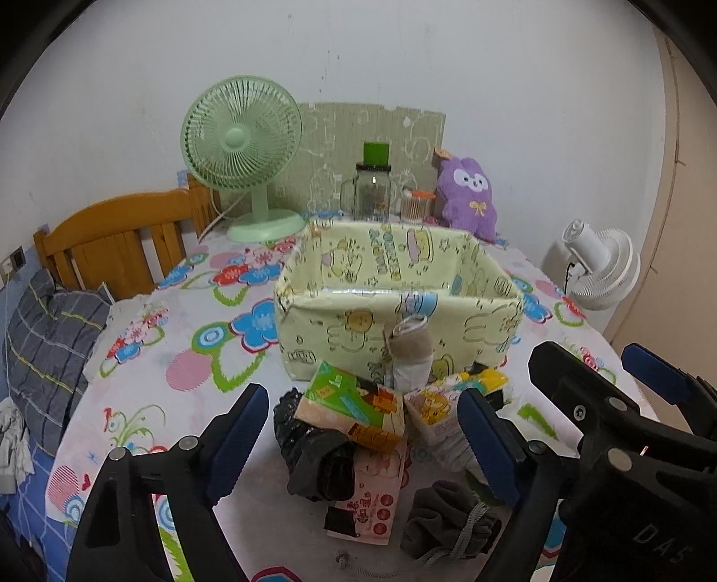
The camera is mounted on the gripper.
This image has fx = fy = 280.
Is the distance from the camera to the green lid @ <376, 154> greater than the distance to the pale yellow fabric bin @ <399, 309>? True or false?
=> True
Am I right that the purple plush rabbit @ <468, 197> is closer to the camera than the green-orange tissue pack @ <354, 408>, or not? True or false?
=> False
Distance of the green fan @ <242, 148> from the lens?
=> Approximately 13.8 inches
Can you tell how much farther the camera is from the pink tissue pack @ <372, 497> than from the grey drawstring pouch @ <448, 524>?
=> Approximately 1.3 inches
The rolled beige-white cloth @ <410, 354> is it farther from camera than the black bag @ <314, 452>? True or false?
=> True
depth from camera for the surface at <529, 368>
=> Approximately 3.7 inches
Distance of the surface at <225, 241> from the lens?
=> Approximately 19.9 inches
